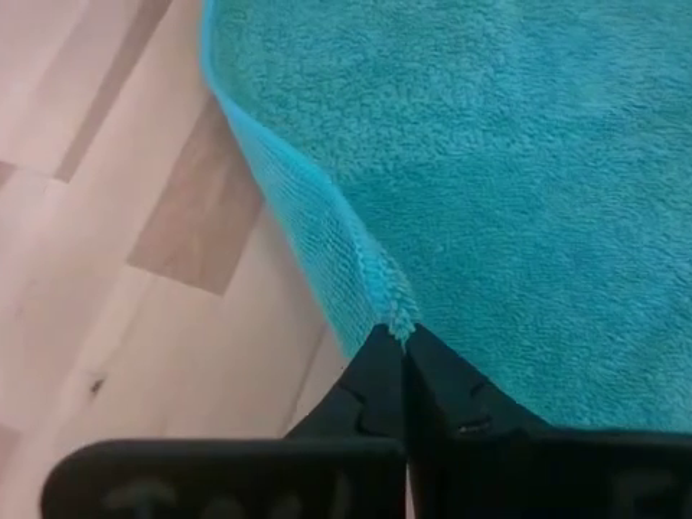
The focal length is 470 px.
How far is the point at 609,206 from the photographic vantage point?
181 mm

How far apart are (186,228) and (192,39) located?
3.98 inches

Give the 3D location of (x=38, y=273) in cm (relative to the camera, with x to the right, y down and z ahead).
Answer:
(-13.0, 0.6, 19.5)

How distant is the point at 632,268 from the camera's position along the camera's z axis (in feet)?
0.566

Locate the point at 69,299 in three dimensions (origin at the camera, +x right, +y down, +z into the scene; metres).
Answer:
(-0.114, 0.016, 0.191)

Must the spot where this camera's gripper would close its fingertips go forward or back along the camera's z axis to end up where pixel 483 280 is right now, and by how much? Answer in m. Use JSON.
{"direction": "forward", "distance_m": 0.065}

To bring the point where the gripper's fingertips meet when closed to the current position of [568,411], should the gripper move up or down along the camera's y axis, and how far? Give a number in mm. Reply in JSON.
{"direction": "down", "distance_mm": 32}

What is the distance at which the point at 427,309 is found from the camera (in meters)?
0.172

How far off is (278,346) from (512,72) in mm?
151

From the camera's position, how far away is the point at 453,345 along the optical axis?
167 millimetres

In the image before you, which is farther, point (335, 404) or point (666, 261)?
point (666, 261)

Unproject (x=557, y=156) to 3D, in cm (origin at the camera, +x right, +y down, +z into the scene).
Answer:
(8.5, -4.2, 18.8)

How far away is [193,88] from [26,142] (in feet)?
0.268

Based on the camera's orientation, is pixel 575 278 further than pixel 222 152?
No

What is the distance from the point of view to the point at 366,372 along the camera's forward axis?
0.079 meters

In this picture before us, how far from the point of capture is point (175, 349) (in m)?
0.181

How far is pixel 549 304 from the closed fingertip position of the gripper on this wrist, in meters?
0.089

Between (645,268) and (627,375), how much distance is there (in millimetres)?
41

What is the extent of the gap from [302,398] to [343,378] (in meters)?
0.103

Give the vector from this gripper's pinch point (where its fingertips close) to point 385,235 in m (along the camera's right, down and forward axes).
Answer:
(0.005, -0.029, 0.073)

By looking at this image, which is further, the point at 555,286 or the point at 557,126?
the point at 557,126

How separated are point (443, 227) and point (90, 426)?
154 millimetres

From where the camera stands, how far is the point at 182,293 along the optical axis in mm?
189

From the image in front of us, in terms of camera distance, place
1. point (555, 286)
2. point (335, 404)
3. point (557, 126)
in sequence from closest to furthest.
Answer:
point (335, 404) < point (555, 286) < point (557, 126)

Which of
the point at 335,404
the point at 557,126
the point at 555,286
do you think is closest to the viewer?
the point at 335,404

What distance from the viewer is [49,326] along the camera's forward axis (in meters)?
0.187

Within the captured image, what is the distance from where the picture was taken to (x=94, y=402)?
0.177 meters
